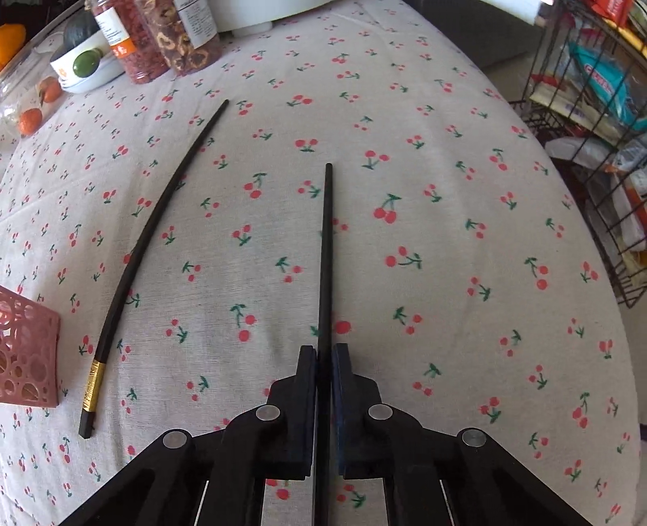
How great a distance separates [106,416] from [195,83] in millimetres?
266

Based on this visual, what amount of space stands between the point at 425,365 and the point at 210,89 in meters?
0.253

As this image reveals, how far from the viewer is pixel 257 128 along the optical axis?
0.601ft

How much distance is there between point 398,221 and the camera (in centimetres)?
15.0

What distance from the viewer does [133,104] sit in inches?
8.46

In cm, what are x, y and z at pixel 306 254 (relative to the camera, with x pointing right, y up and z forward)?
(-0.9, 0.9, 14.9)

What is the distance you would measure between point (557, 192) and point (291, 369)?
190mm

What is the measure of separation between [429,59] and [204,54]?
0.203 meters

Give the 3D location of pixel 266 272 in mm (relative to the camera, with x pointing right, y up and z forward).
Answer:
(-29, 0, 147)

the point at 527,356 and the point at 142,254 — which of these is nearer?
the point at 527,356

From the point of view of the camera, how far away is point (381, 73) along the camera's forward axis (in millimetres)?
196

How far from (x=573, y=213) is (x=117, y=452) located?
0.307 meters

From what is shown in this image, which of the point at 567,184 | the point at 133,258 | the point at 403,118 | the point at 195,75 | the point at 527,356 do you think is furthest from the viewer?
the point at 567,184

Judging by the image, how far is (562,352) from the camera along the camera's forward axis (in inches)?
4.50

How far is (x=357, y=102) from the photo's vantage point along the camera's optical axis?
0.184m

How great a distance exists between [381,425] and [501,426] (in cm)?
9.0

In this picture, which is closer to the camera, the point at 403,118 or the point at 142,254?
the point at 142,254

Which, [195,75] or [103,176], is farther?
[195,75]

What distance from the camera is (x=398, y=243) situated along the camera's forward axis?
0.480 ft

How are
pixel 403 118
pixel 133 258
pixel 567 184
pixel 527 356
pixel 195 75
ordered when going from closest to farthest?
pixel 527 356 < pixel 133 258 < pixel 403 118 < pixel 195 75 < pixel 567 184

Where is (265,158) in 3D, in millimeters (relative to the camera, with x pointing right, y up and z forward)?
(-37, 69, 173)

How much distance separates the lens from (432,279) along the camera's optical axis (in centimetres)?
13.8

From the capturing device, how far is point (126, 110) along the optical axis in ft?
0.698
